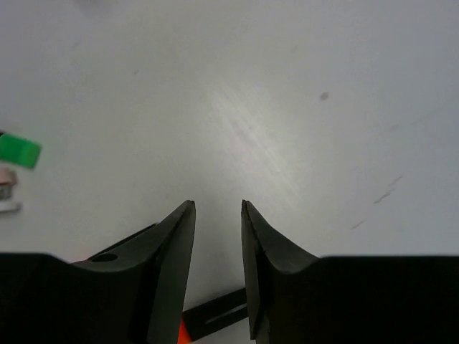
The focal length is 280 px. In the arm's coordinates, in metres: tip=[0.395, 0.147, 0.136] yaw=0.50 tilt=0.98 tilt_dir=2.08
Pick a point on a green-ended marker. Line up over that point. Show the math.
Green-ended marker: at (18, 150)
Spot straight below the gripper: (225, 205)
Offset right in the image ≈ -0.199 m
Offset up in the image ≈ 0.051 m
Image right, in the arm's axes = (cos(yaw), sin(yaw)) = (cos(0.50), sin(0.50)) = (0.878, 0.479)
Image up, in the arm's axes = (-sin(yaw), cos(yaw)) = (-0.479, 0.878)
Move = offset right × image right + offset up × image up = -0.199 × (0.878, 0.479) + 0.051 × (-0.479, 0.878) = (-0.199, -0.051) m
Goal = tip + move = (0.395, 0.147) + (-0.199, -0.051) = (0.196, 0.096) m
Length of the move = √((-0.199)² + (-0.051)²) = 0.205 m
Lined up already (within 0.02 m)? 0.205 ≥ 0.02, so no
